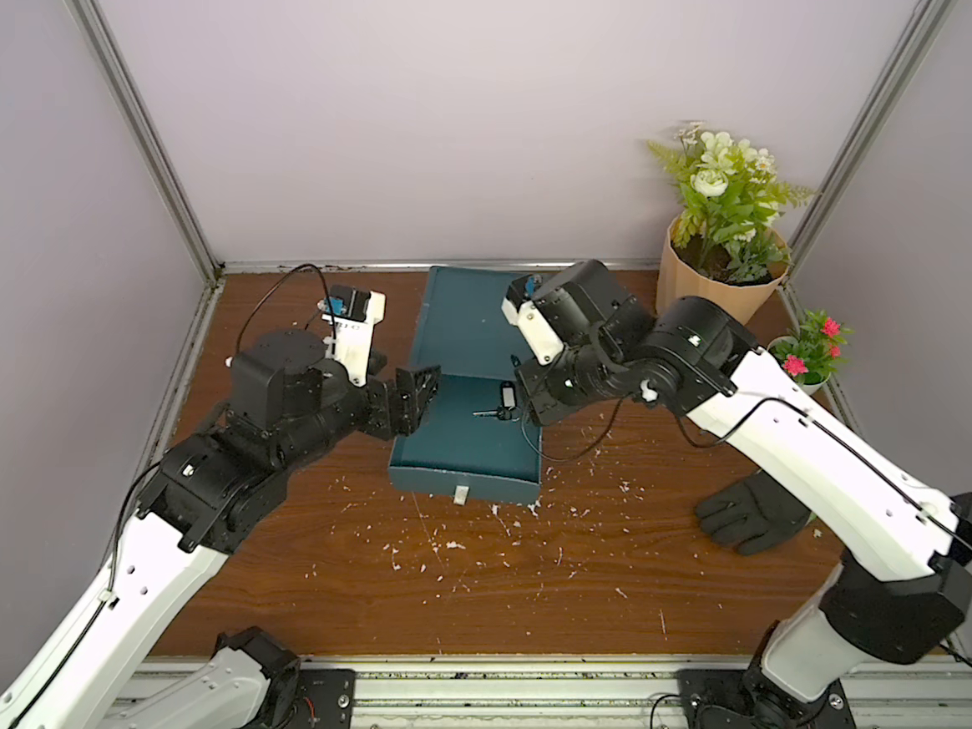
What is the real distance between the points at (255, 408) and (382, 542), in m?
0.493
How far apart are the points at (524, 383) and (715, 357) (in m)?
0.200
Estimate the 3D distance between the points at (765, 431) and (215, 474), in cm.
40.4
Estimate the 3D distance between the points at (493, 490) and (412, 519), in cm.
23.9
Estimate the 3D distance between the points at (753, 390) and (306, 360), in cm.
33.5
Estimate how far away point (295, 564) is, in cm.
87.2
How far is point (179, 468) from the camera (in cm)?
45.6
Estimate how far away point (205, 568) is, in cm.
44.2
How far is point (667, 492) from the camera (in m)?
0.928
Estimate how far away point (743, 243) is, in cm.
102.2
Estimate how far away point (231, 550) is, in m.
0.467
